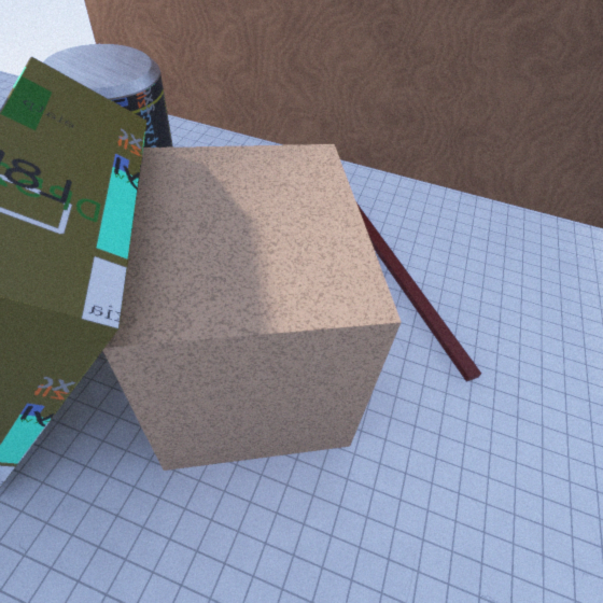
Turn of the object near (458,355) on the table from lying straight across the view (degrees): 69 degrees
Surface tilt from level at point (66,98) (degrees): 35 degrees
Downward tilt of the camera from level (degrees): 50 degrees
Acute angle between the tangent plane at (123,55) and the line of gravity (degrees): 90 degrees
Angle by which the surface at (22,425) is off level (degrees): 90 degrees
